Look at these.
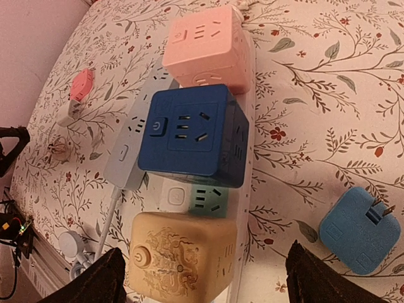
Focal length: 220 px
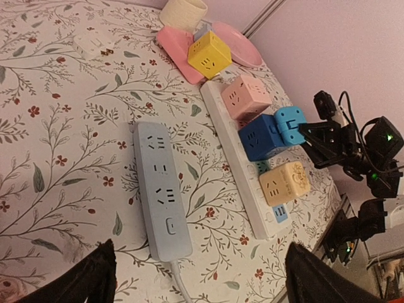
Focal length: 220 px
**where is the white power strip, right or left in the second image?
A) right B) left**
A)

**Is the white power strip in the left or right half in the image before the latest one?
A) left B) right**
A)

